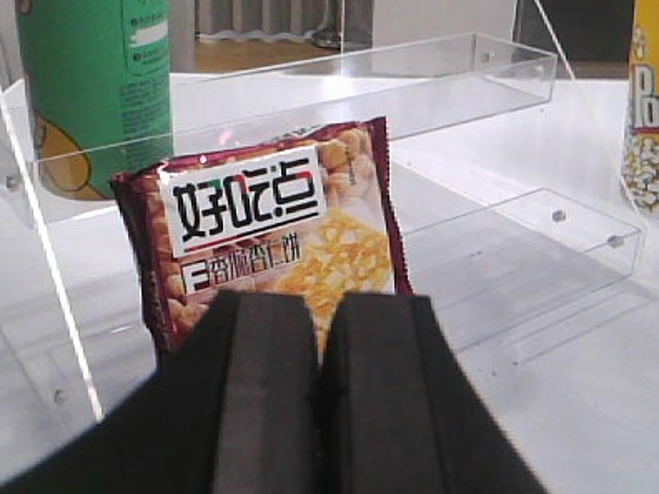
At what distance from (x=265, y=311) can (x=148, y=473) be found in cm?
3.7

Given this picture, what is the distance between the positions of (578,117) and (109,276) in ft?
1.64

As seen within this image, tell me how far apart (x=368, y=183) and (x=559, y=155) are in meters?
0.36

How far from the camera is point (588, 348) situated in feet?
1.49

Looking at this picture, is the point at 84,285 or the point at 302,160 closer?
the point at 302,160

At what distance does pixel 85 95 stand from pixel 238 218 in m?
0.09

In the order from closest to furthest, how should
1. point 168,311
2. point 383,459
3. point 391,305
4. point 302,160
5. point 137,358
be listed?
point 383,459 < point 391,305 < point 168,311 < point 302,160 < point 137,358

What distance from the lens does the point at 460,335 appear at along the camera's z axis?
0.46 m

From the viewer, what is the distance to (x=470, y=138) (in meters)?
0.74

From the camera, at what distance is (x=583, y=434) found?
0.39 metres

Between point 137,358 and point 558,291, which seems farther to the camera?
point 558,291

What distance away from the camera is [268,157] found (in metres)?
0.37

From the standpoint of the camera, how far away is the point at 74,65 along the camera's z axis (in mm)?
347

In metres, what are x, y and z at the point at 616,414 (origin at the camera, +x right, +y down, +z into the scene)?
(0.138, 0.080, 0.405)

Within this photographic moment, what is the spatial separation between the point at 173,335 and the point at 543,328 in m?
0.22

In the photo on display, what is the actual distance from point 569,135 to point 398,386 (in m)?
0.71

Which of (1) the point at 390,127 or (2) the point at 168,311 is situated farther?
(1) the point at 390,127

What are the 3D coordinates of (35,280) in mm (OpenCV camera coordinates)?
(-182, 20, 511)

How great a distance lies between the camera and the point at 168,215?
0.34m

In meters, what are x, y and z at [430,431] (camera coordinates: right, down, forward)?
(0.010, 0.018, 0.084)

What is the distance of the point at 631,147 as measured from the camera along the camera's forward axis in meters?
0.60

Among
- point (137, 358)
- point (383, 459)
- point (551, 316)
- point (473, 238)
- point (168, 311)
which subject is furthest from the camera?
point (473, 238)

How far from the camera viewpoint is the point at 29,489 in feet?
0.23
